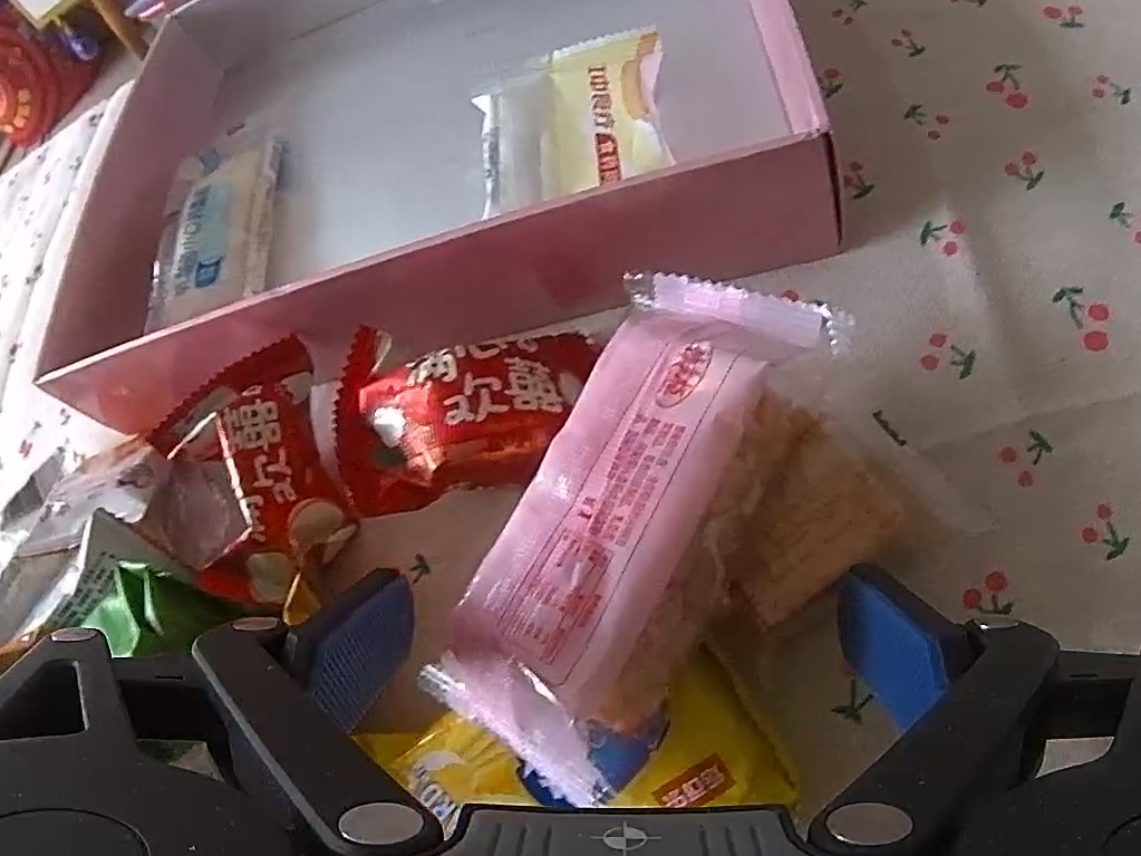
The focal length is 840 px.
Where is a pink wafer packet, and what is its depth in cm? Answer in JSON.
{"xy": [598, 588], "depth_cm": 14.0}
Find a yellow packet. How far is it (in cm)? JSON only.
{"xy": [709, 750], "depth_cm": 14.7}
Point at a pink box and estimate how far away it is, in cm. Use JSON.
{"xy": [361, 39], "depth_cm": 32.6}
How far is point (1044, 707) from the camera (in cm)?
7.7
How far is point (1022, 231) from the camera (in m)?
0.195
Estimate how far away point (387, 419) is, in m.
0.189
